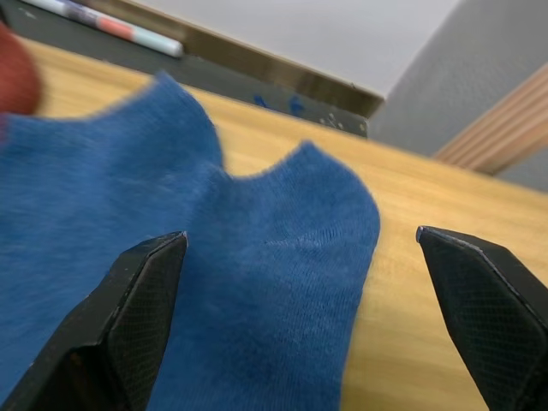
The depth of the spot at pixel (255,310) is 4.5 inches.
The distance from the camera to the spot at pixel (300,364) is 4.4 inches.
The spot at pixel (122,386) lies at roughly 2.5 inches from the camera.
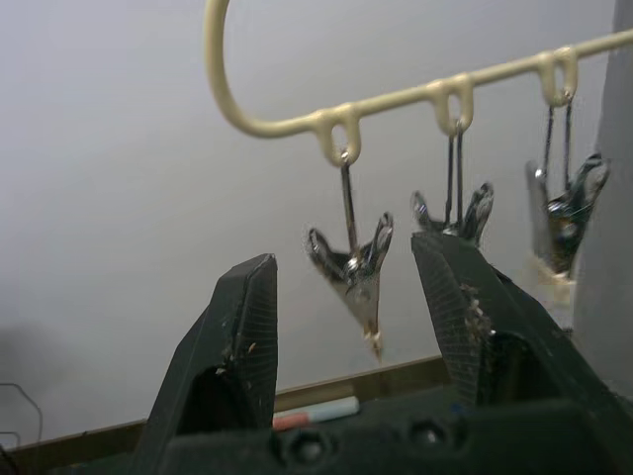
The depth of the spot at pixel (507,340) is 2.5 inches.
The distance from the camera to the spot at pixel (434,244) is 3.5 inches.
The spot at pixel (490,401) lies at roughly 2.7 inches from the camera.
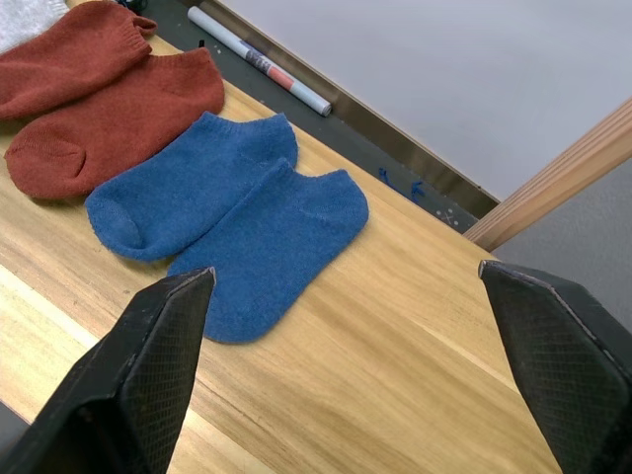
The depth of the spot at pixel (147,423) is 2.5 inches.
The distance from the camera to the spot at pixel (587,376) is 2.5 inches.
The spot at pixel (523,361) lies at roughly 3.3 inches from the camera.
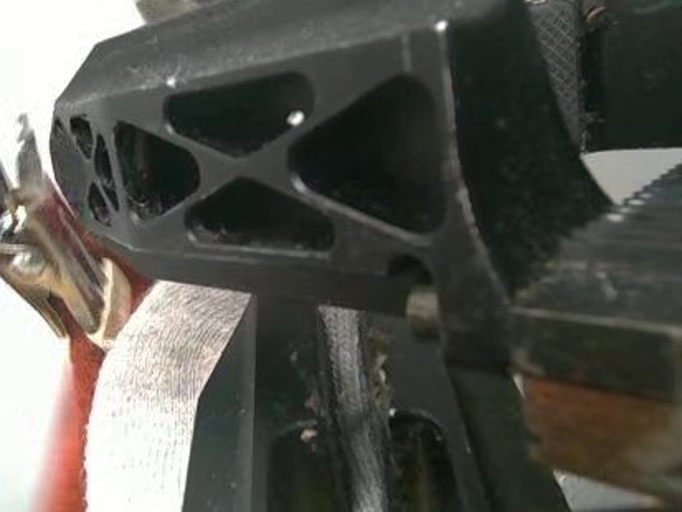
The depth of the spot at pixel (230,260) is 2.7 inches.
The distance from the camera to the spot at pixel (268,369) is 2.8 inches.
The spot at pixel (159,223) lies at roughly 2.7 inches from the camera.
